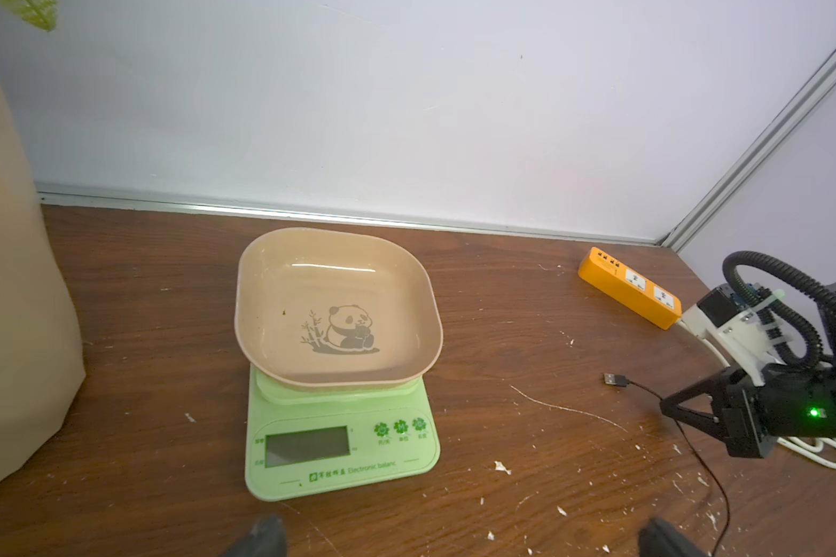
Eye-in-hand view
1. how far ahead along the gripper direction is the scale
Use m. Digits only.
0.122
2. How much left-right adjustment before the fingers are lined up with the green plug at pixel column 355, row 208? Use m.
Not in frame
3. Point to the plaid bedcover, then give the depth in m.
Can't see any plaid bedcover
